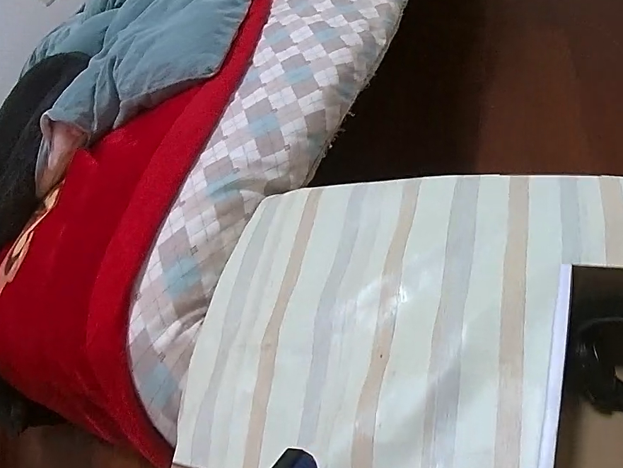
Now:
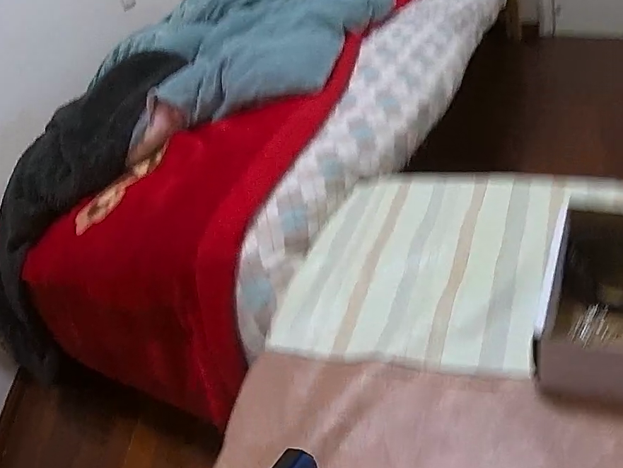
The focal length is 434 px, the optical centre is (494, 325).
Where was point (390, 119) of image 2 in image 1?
[301, 96]
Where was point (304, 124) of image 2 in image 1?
[193, 127]
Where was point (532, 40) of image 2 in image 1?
out of view
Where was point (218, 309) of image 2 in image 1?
[124, 401]
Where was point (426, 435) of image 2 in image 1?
out of view
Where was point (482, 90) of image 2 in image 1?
[438, 23]
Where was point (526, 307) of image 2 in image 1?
[480, 407]
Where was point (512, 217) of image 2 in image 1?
[455, 244]
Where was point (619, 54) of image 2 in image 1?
out of view
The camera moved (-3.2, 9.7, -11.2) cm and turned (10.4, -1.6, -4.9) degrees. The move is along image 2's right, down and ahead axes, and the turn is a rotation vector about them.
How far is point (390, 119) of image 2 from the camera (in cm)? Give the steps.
Match in image 1: (301, 96)
Lens distortion: too large to triangulate
Depth by eye ≈ 53.4 cm
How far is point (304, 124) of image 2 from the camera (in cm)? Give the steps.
Match in image 1: (193, 127)
Lens distortion: too large to triangulate
Depth by eye ≈ 47.1 cm
